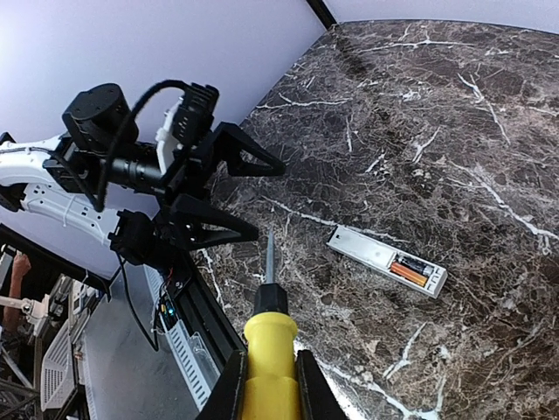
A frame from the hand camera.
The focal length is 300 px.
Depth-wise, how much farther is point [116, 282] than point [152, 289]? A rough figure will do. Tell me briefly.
13 cm.
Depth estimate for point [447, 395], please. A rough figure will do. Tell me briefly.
21 cm from the camera.
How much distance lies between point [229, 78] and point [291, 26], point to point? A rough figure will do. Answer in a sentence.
That's roughly 25 cm.
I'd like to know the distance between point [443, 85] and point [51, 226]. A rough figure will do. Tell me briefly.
About 90 cm.
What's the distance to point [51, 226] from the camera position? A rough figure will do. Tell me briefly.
62 cm or so.
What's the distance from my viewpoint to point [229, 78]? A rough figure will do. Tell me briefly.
Close to 71 cm.
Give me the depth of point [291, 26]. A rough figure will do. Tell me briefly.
Roughly 74 cm from the viewpoint.
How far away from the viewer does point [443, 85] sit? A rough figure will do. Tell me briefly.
40 cm, roughly.
